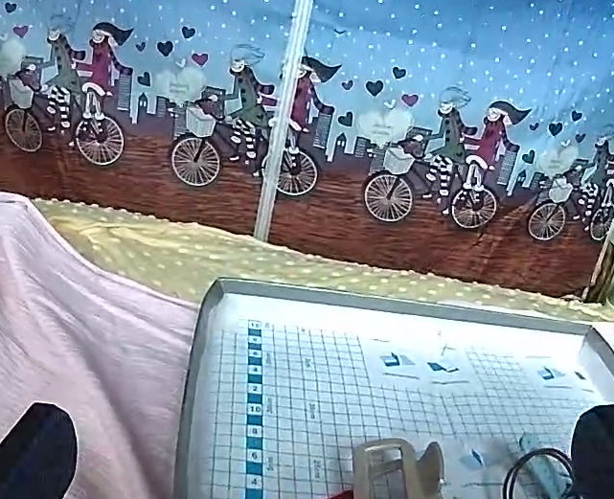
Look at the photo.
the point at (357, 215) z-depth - 112.0 centimeters
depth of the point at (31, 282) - 37.7 centimeters
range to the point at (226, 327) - 44.5 centimeters
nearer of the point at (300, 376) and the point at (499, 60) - The point at (300, 376)
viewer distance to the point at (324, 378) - 41.2 centimeters
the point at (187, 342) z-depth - 42.1 centimeters
